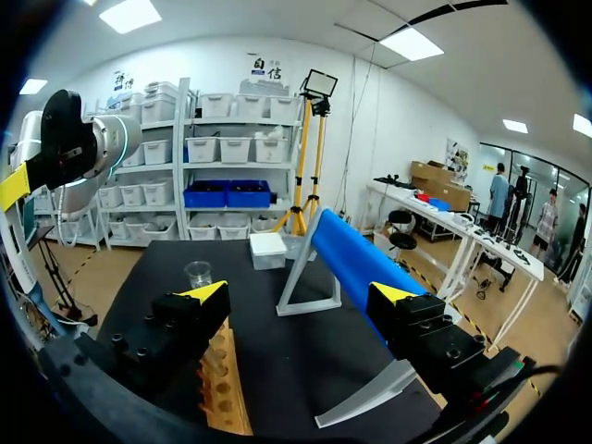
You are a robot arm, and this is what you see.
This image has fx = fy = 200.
The blue ramp at column 357, row 265 nearer to the lens than pixel column 272, row 252? Answer: yep
Find the depth of pixel column 363, row 232. Measure in feet. Digits only. Answer: 9.0
Depth check: which is nearer the camera, pixel column 145, row 138 or pixel column 401, row 100? Answer: pixel column 145, row 138
How far from the camera would you say pixel column 353, row 369 is, in feet? Digits only. Answer: 0.9
From where this photo was taken, how far away is pixel column 385, row 202, in feet? Digits only. Answer: 8.9
Estimate depth: pixel column 425, row 187. Measure in feet. Digits only. Answer: 8.9
